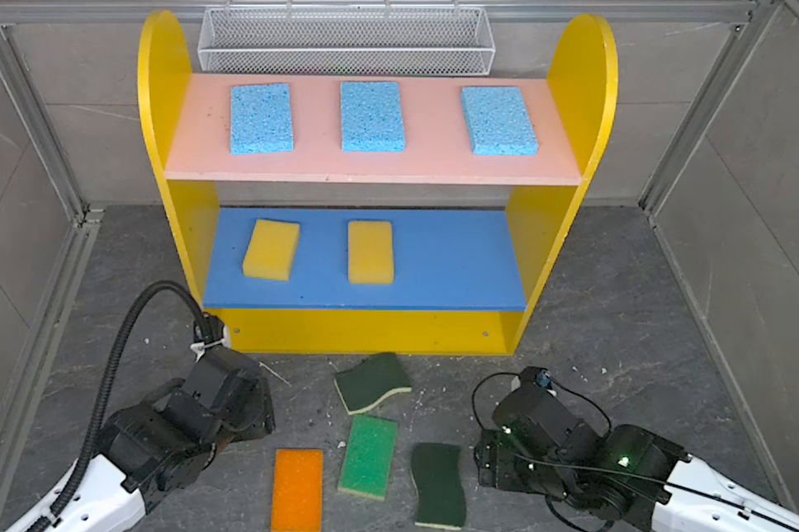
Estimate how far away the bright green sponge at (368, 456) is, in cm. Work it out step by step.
Physical size: about 11.5 cm
Edges: (359, 495), (377, 417)
Size in the image = sqrt((377 - 359)^2 + (495 - 417)^2) = 80 px
Focal length: about 600 px
Distance from the camera = focal length * physical size / size in the image = 600 * 11.5 / 80 = 86.2 cm
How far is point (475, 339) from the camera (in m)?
1.010
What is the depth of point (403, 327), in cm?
102.9
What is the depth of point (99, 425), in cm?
51.2
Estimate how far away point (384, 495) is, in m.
0.859
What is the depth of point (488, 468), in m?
0.722
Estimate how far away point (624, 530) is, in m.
0.837
